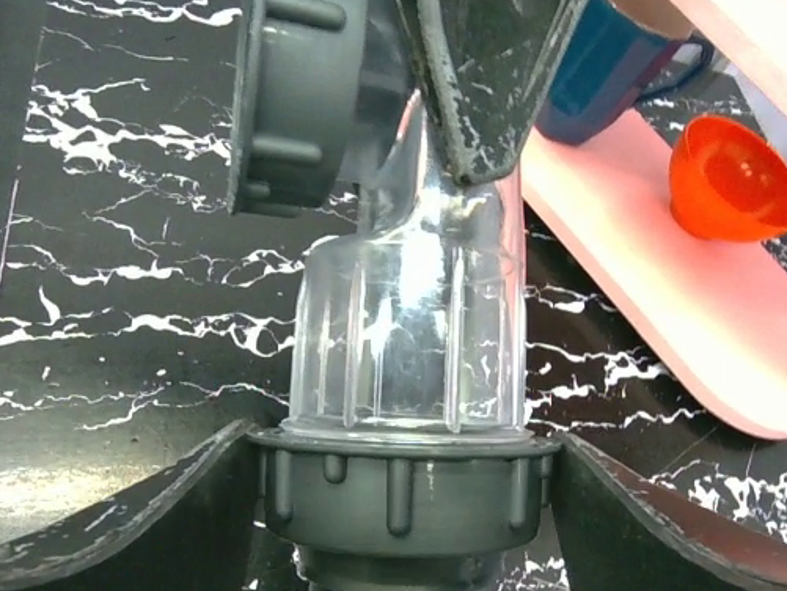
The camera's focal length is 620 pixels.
How far are you from the translucent fitting located at (x=410, y=302)? Measure from the fingertips. (in cm) A rough figure will do. 4 centimetres
